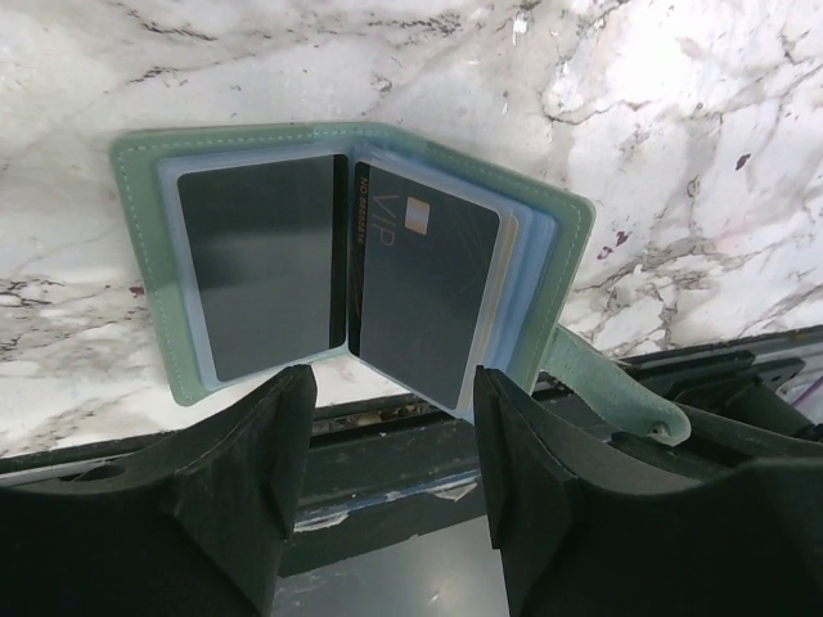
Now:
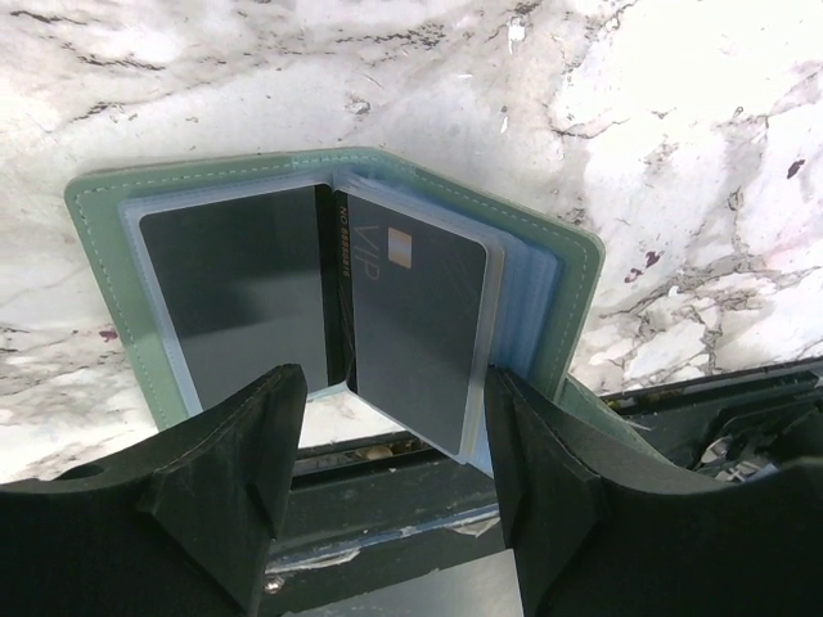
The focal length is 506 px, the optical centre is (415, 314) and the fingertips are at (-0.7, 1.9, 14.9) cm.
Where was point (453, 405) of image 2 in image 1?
[455, 363]
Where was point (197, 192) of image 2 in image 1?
[229, 155]
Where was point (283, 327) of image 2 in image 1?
[295, 289]
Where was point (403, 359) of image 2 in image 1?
[411, 316]
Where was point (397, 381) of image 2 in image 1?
[404, 338]
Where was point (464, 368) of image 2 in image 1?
[469, 326]
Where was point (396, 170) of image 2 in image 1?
[408, 144]
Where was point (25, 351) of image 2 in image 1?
[58, 304]
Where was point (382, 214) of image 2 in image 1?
[402, 184]
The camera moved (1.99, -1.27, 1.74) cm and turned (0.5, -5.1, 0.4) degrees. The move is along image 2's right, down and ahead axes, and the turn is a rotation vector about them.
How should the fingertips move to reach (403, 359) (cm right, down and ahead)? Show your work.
In image 1: (411, 316)
Lens distortion: small
With the camera's turn undone = (411, 316) rotated by (-0.5, 5.1, -0.4) degrees = (456, 320)
Parallax in x = 456 - 403 = 53 px
Pixels from centre = 456 - 415 = 41 px
Depth = (focal length * move right - pixels from centre * move ahead) / parallax = (506 * 1.99 - 41 * 1.74) / 53 = (1006.94 - 71.34) / 53 = 935.6 / 53 = 17.7 cm
Right of the camera = (x - centre x) * depth / focal length = (403 - 415) * 17.7 / 506 = -0.4 cm
Down from the camera = (y - centre y) * depth / focal length = (359 - 314) * 17.7 / 506 = 1.6 cm
From the fingertips = (right, down, depth) - fingertips = (-0.4, 1.6, 17.7) - (-0.7, 1.9, 14.9) = (0.3, -0.3, 2.8) cm
If I closed now, would that point be between the fingertips? no
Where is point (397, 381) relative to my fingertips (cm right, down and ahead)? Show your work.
In image 1: (404, 338)
Lens distortion: small
With the camera's turn undone = (404, 338) rotated by (-0.5, 5.1, -0.4) degrees = (449, 342)
Parallax in x = 449 - 397 = 52 px
Pixels from centre = 449 - 415 = 34 px
Depth = (focal length * move right - pixels from centre * move ahead) / parallax = (506 * 1.99 - 34 * 1.74) / 52 = (1006.94 - 59.16) / 52 = 947.78 / 52 = 18.2 cm
Right of the camera = (x - centre x) * depth / focal length = (397 - 415) * 18.2 / 506 = -0.6 cm
Down from the camera = (y - centre y) * depth / focal length = (381 - 314) * 18.2 / 506 = 2.4 cm
From the fingertips = (right, down, depth) - fingertips = (-0.6, 2.4, 18.2) - (-0.7, 1.9, 14.9) = (0.1, 0.5, 3.3) cm
If I closed now, would that point be between the fingertips? no
